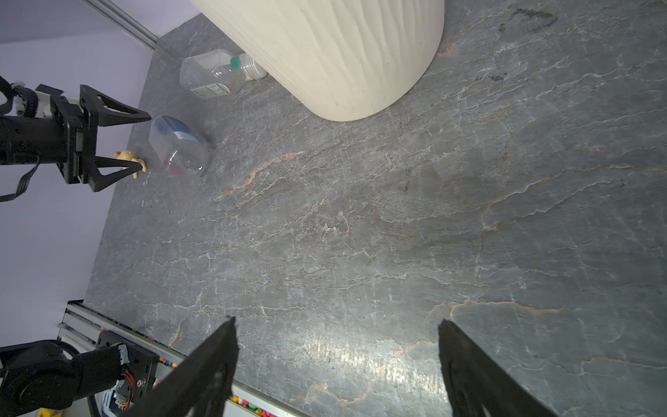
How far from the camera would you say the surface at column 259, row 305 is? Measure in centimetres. It's roughly 32.1cm from the lens.
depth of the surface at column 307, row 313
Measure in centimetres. About 28.6cm from the camera.
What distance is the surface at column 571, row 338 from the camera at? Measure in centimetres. 18.2cm from the camera.
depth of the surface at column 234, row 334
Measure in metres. That's 0.095m.
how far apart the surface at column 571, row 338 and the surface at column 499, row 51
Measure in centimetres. My estimate is 26.1cm.
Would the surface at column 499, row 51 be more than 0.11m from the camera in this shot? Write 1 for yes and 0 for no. 1
